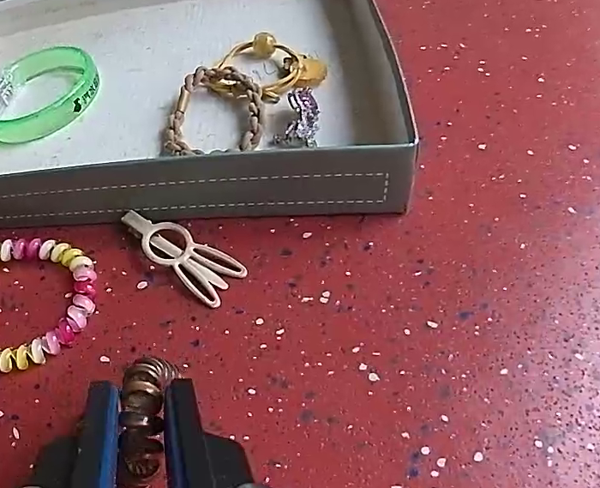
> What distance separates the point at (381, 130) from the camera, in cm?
The camera is 24 centimetres from the point at (381, 130).
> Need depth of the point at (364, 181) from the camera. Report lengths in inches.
8 inches.
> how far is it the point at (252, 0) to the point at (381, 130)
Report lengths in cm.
Estimated: 16 centimetres.
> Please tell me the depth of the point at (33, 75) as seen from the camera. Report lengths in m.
Close to 0.29 metres.
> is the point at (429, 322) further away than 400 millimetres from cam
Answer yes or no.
No.
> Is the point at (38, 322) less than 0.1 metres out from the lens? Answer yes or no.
No.
